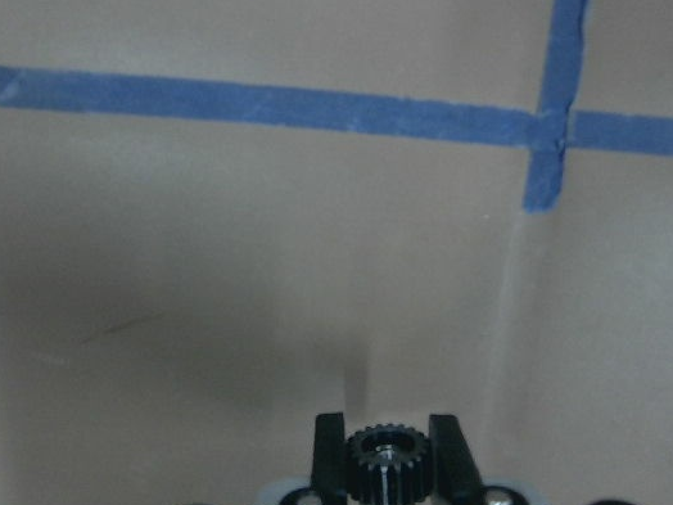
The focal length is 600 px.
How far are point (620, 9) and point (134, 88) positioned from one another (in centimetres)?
12.6

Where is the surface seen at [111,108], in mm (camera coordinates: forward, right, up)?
(152, -58, 37)

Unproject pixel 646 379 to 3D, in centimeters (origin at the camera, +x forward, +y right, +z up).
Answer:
(17.5, 9.1, -3.7)

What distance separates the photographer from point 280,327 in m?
0.168

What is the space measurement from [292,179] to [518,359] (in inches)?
3.26

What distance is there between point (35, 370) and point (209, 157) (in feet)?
0.259

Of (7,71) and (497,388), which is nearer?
(7,71)

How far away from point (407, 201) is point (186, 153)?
0.196 feet

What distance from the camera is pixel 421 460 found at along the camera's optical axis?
0.435 feet

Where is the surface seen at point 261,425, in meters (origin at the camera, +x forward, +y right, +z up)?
(0.175, -0.022, -0.051)

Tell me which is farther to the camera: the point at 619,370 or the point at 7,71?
the point at 619,370

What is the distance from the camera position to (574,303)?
169 mm

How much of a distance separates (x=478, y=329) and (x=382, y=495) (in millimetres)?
60

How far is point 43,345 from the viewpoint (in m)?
0.167

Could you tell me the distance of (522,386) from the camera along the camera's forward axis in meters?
0.175

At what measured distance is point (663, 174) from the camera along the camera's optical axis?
6.32 inches

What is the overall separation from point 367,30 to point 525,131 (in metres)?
0.049

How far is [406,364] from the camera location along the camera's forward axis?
17.2 centimetres

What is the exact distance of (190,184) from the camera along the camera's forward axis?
0.516 ft

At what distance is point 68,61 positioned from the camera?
0.149 meters
